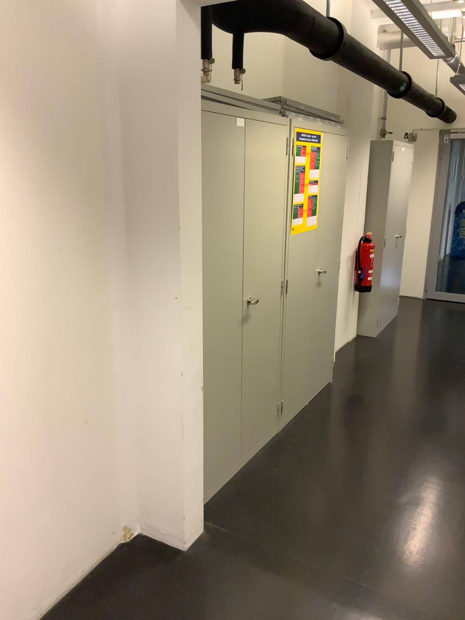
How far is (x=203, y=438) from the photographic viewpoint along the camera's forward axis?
8.14 ft

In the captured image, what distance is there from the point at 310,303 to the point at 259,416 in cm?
89

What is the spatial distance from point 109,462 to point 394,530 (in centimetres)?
135

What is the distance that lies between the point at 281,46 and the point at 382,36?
37.0 inches

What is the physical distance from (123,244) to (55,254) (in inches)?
13.5

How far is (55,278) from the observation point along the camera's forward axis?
5.88 feet

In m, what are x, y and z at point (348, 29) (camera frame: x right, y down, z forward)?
(0.92, -2.16, 4.05)

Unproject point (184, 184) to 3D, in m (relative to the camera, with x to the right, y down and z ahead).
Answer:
(-0.18, -0.46, 1.97)

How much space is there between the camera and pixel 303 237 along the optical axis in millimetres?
3227

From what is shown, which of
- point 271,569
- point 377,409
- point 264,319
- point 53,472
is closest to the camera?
point 53,472

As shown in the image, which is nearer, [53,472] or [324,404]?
[53,472]

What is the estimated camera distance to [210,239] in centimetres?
238

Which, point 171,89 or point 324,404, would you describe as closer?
point 171,89

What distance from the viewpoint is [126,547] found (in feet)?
7.48

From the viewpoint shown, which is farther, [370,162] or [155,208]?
[370,162]

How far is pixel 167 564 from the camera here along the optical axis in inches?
86.0

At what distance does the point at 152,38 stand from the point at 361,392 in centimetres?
292

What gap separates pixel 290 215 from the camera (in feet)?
9.91

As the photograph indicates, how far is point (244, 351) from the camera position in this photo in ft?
9.16

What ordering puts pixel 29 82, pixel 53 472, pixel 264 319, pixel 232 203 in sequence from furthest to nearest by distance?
pixel 264 319
pixel 232 203
pixel 53 472
pixel 29 82

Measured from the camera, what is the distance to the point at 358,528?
240cm

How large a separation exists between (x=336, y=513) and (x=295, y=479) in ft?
1.09

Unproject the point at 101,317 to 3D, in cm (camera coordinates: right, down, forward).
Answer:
(-52, 6, 205)
